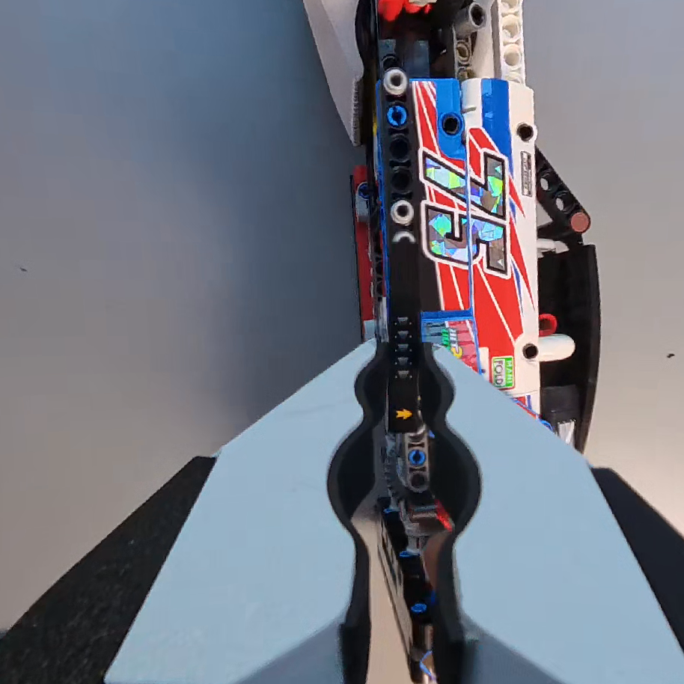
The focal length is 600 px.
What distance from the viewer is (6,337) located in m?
0.299

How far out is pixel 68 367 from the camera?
29.9 centimetres

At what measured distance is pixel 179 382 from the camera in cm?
29.7

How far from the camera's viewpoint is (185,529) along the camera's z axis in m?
0.083

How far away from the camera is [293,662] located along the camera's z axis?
2.52 inches

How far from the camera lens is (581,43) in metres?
0.280

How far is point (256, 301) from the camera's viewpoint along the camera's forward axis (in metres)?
0.293

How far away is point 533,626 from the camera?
0.212 feet
